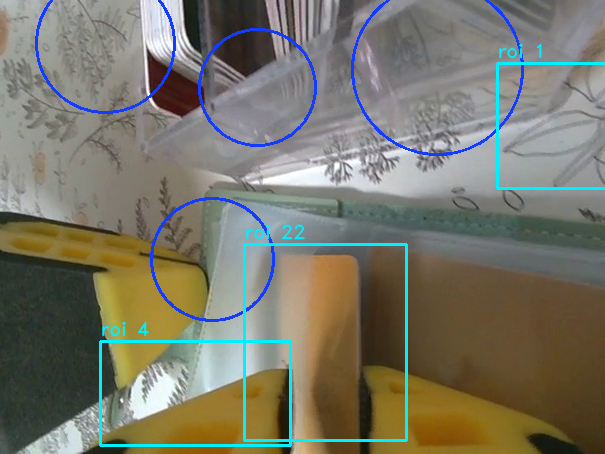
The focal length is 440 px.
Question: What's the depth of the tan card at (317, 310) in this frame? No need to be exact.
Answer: 9 centimetres

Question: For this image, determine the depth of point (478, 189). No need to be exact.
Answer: 10 centimetres

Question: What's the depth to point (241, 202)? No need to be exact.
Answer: 15 centimetres

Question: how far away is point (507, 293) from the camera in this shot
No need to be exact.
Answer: 9 centimetres

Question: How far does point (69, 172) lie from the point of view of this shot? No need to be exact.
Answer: 23 centimetres

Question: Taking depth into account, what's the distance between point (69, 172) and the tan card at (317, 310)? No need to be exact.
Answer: 19 centimetres

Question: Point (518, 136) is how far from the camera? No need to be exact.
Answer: 9 centimetres

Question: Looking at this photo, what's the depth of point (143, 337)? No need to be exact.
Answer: 13 centimetres

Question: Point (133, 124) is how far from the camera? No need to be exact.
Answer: 19 centimetres

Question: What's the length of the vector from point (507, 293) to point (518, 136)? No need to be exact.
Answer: 3 centimetres

